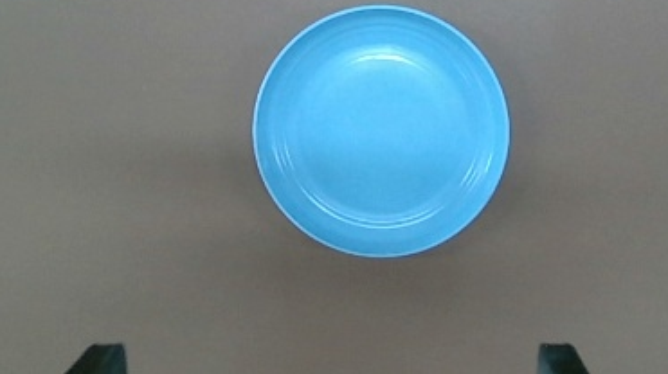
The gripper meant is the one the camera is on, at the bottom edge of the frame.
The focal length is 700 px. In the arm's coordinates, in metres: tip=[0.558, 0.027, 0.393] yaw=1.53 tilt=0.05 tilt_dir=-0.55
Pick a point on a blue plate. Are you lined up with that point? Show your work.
Blue plate: at (382, 115)
Going straight down, the gripper lands at: (378, 107)
Gap right in the picture ≈ 0.003 m
Gap up in the picture ≈ -0.007 m
Picture right, in the arm's axes = (cos(yaw), sin(yaw)) = (cos(1.53), sin(1.53)) = (0.041, 0.999)
Picture up, in the arm's axes = (-sin(yaw), cos(yaw)) = (-0.999, 0.041)
Move = gap right × picture right + gap up × picture up = 0.003 × (0.041, 0.999) + (-0.007) × (-0.999, 0.041) = (0.007, 0.003) m
Goal = tip + move = (0.558, 0.027) + (0.007, 0.003) = (0.565, 0.030) m
Distance to move = √(0.007² + 0.003²) = 0.008 m
Lined up (within 0.02 m)? 0.008 < 0.02, so yes
